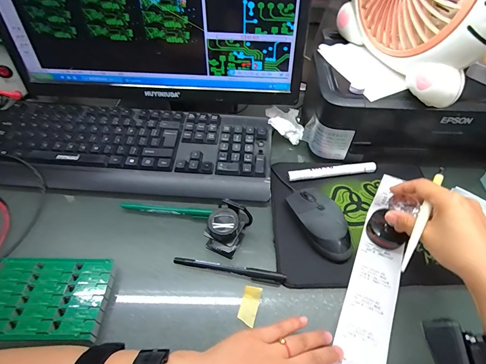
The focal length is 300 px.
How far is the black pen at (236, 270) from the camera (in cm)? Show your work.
Edges: (173, 260), (286, 280)
True size across the line of sight ≈ 14.2 cm
Apparent size = sqrt((286 - 173)^2 + (280 - 260)^2) = 115 px
Depth = focal length * true size / apparent size = 300 * 14.2 / 115 = 37.0 cm
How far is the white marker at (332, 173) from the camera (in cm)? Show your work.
Edges: (288, 176), (376, 166)
True size across the line of sight ≈ 14.1 cm
Apparent size = sqrt((376 - 288)^2 + (176 - 166)^2) = 89 px
Depth = focal length * true size / apparent size = 300 * 14.1 / 89 = 47.5 cm
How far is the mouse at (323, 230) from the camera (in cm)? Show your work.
Edges: (304, 188), (345, 261)
True size across the line of sight ≈ 11.3 cm
Apparent size = sqrt((345 - 304)^2 + (261 - 188)^2) = 84 px
Depth = focal length * true size / apparent size = 300 * 11.3 / 84 = 40.4 cm
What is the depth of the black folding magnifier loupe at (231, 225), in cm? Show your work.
Edges: (240, 203), (214, 252)
True size across the line of sight ≈ 7.1 cm
Apparent size = sqrt((240 - 214)^2 + (252 - 203)^2) = 55 px
Depth = focal length * true size / apparent size = 300 * 7.1 / 55 = 38.7 cm
